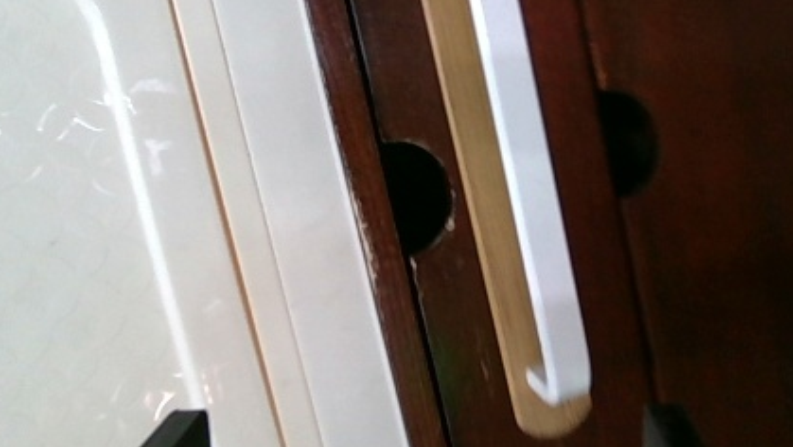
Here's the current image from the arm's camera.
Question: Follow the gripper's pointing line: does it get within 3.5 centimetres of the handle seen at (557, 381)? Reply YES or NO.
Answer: NO.

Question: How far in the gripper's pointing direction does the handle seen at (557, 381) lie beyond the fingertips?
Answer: 6.5 centimetres.

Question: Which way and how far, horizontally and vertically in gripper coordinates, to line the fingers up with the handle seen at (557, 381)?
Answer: 3.8 centimetres right / 3.4 centimetres down.

